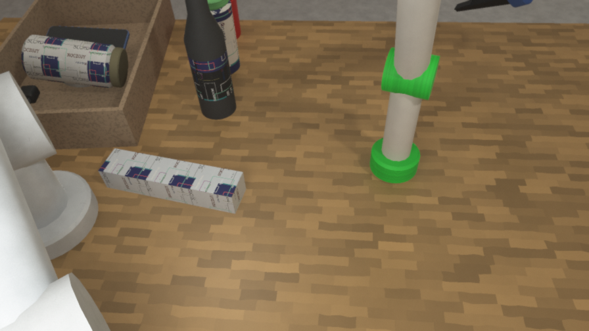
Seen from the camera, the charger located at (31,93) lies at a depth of 78.2 centimeters.
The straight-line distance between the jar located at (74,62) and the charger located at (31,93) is 11.6 centimeters.
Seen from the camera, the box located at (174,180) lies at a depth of 61.4 centimeters.
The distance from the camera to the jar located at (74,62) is 73.6 centimeters.
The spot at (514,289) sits 53.1 centimeters from the camera.
